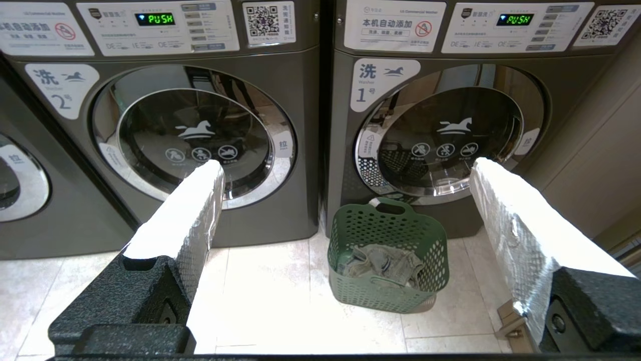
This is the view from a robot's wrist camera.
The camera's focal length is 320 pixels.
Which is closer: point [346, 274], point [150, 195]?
point [150, 195]
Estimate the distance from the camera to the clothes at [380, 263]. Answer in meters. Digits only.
1.232
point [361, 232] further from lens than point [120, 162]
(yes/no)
Yes
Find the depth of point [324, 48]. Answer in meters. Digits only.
0.789
